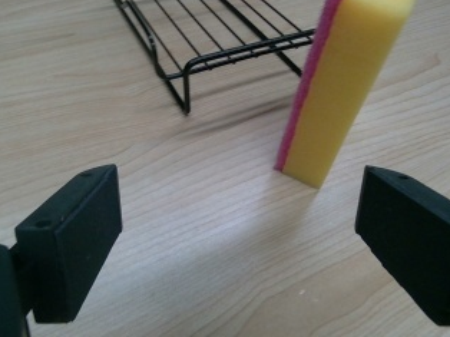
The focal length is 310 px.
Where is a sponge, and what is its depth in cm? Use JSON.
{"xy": [364, 17], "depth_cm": 11.2}
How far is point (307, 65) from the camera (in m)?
0.137
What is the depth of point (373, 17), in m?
0.111
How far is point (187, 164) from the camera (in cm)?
19.9
